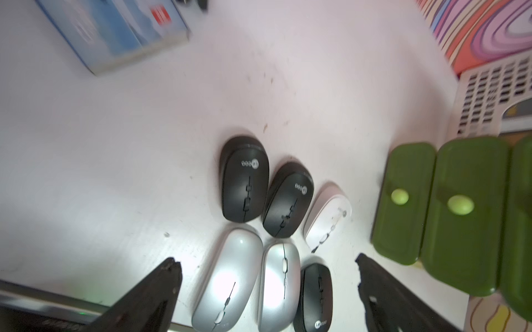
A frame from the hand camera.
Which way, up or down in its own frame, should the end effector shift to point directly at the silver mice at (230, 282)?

down

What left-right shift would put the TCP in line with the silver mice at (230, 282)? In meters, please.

0.042 m to the left

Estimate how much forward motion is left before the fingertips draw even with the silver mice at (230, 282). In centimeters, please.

roughly 7.1 cm

